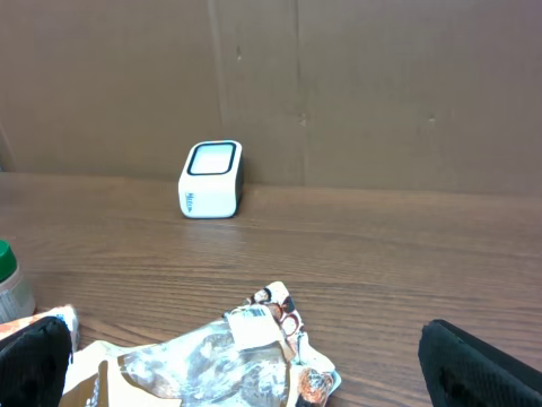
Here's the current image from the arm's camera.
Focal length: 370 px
The distance separating the surface at (223, 377) and the surface at (381, 348) is roughly five inches.
The camera sees the surface at (29, 347) at a depth of three inches.
From the viewpoint of this photo, the surface at (471, 344) is three inches away.
In this image, the depth of the surface at (521, 136) is roughly twenty inches.
When the surface at (381, 348) and the surface at (223, 377) are compared by camera distance, the farther is the surface at (381, 348).
